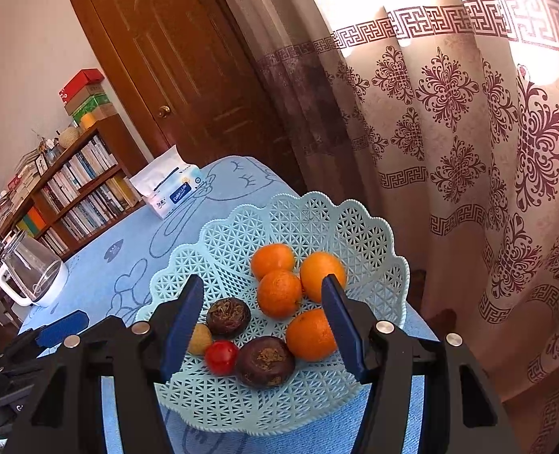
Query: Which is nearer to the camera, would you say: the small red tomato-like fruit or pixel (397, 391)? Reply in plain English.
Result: Pixel (397, 391), by the look of it.
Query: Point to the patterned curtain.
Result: (465, 135)
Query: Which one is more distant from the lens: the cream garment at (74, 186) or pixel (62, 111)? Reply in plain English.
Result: I can't find the cream garment in this picture.
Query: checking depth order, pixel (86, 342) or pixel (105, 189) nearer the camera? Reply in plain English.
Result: Pixel (86, 342), I think.
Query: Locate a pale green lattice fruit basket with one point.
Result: (364, 235)
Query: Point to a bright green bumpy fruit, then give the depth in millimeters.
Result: No bright green bumpy fruit in view, so I can't say.
